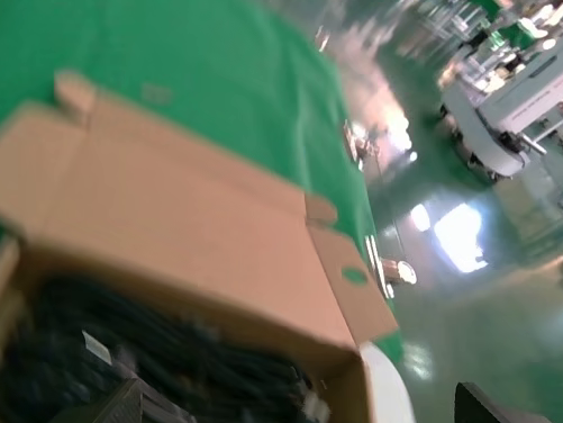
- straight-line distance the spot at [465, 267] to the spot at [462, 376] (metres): 0.8
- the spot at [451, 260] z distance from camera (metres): 2.5
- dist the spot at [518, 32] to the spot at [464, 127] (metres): 1.2
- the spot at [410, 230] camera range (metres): 2.5
